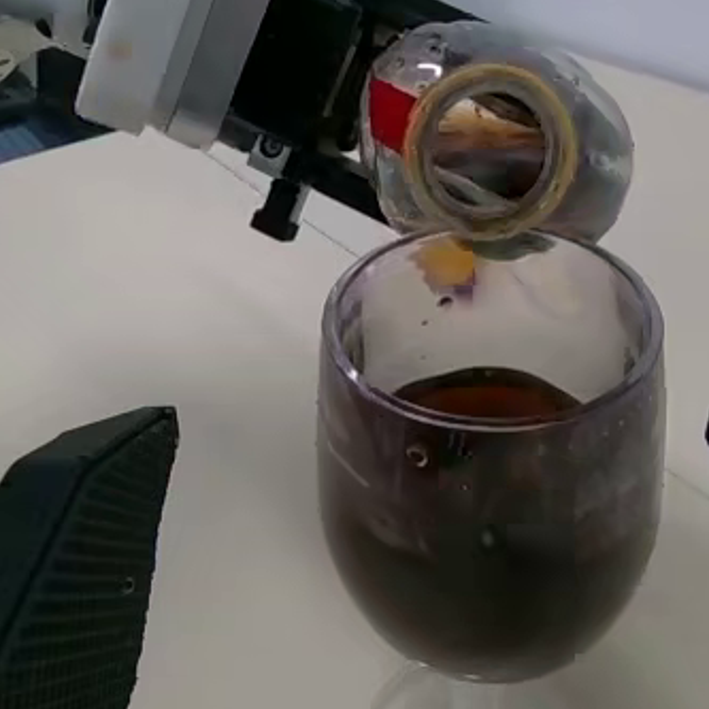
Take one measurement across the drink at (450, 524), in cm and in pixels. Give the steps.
True size: about 6.9 cm
Opposite edges: (326, 524), (652, 524)
Apparent size = 652 - 326 = 326 px
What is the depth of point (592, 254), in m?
0.170
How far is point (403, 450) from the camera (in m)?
0.156
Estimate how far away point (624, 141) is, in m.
0.179
